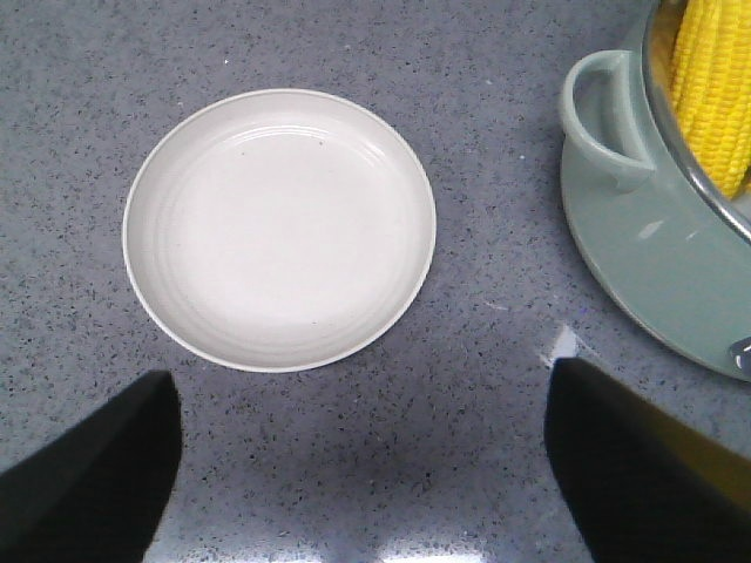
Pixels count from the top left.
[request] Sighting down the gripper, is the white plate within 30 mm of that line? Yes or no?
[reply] No.
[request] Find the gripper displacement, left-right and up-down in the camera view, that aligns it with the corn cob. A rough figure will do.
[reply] Right by 177 mm and up by 42 mm.
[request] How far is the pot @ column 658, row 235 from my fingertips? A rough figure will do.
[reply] 229 mm.
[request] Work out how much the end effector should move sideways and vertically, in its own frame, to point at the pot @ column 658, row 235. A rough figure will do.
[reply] Right by 150 mm and down by 25 mm.
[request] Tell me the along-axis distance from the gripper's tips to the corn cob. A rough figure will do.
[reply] 200 mm.
